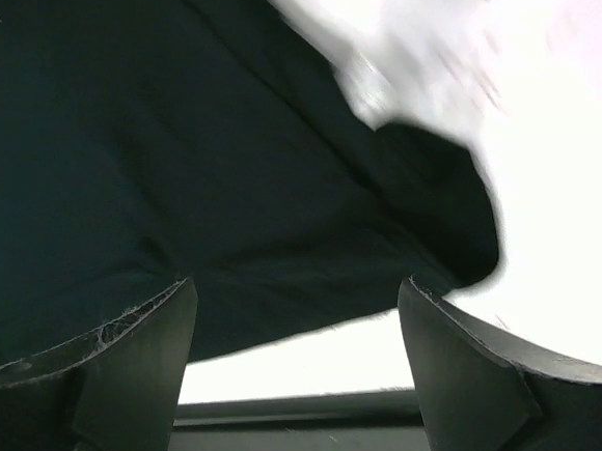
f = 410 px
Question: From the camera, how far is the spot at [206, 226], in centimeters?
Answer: ~35.5 cm

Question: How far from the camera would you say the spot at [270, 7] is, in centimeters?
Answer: ~27.3 cm

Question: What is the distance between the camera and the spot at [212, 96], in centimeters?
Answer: ~31.5 cm

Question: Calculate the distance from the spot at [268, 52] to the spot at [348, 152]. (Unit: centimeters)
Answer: ~9.0 cm

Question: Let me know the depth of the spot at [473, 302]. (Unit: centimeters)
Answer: ~28.1 cm

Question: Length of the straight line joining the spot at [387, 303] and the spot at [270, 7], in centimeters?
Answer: ~22.4 cm

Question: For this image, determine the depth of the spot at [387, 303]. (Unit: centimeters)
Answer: ~30.4 cm

